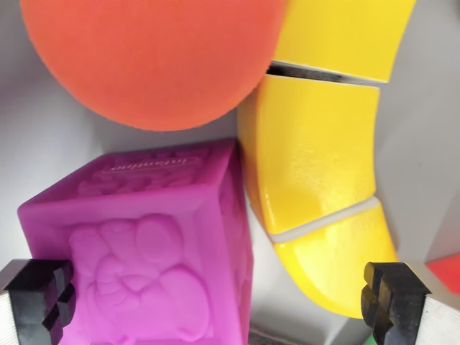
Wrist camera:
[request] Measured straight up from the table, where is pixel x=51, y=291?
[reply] Its height is 0.062 meters.
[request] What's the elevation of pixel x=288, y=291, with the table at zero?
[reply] It's 0.000 meters up.
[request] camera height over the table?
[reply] It's 0.138 meters up.
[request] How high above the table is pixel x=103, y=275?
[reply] It's 0.051 meters up.
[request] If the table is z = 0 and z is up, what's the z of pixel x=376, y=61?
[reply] Its height is 0.026 meters.
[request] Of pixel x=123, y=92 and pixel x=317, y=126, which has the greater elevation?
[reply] It's pixel x=123, y=92.
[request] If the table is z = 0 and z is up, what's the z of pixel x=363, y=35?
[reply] It's 0.027 meters up.
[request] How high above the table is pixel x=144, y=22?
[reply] Its height is 0.066 meters.
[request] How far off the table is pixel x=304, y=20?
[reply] Its height is 0.031 meters.
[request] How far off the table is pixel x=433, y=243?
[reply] Its height is 0.000 meters.
